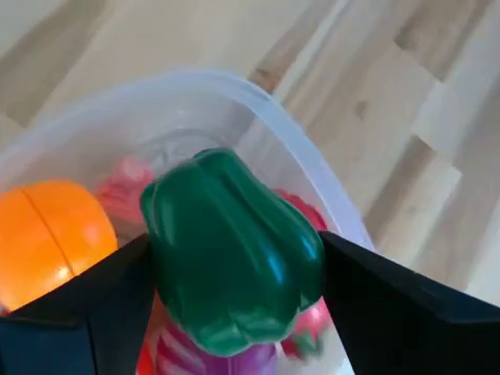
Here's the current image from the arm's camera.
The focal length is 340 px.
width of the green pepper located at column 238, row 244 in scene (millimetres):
52
